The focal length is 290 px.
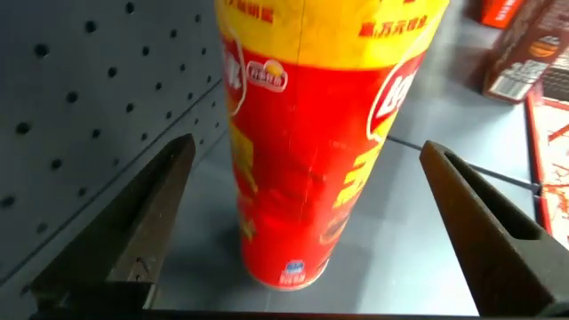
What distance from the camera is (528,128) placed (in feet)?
1.021

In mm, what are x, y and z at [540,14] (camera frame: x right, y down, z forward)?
(234, -141, 264)

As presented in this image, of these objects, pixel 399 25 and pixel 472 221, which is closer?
pixel 399 25

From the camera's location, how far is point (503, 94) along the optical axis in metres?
0.320

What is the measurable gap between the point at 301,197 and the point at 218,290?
0.385 feet

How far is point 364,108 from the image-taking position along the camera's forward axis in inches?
3.18

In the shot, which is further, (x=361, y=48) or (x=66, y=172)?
(x=66, y=172)

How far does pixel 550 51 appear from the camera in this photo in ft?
0.892

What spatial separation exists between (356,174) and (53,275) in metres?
0.091

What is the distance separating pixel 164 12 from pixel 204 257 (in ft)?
0.519

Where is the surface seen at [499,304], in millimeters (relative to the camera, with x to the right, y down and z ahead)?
(59, 38, 80)

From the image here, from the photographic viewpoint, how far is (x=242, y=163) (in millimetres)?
114

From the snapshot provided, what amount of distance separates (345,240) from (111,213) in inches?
6.85

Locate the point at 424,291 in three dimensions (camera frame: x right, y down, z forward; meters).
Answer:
(0.097, 0.086, 0.202)

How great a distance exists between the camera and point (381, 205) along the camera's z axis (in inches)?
9.56

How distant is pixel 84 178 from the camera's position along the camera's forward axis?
0.525ft

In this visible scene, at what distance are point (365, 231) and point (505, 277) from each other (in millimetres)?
151

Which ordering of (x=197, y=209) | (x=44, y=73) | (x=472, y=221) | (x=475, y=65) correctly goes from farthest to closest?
(x=475, y=65) → (x=197, y=209) → (x=44, y=73) → (x=472, y=221)

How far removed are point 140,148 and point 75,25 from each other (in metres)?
0.083

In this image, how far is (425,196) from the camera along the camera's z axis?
9.95 inches

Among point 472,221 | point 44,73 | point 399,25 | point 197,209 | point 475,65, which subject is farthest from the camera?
point 475,65

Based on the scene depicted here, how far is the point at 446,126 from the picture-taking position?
30.8 centimetres
